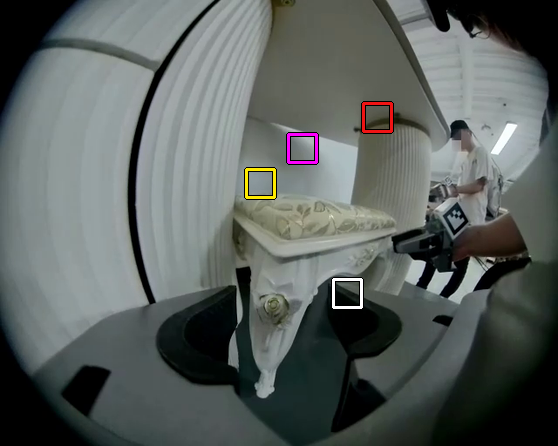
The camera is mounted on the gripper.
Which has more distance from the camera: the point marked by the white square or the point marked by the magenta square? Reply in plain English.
As for the point marked by the magenta square and the point marked by the white square, the farther away is the point marked by the magenta square.
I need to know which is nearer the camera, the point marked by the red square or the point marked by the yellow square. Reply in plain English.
When the point marked by the red square and the point marked by the yellow square are compared by distance to the camera, the closer is the point marked by the red square.
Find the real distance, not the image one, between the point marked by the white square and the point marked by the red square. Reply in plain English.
Measured in 3D, the distance from the point marked by the white square to the point marked by the red square is 0.530 m.
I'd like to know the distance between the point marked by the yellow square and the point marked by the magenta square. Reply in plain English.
The point marked by the yellow square and the point marked by the magenta square sit about 0.274 m from each other.
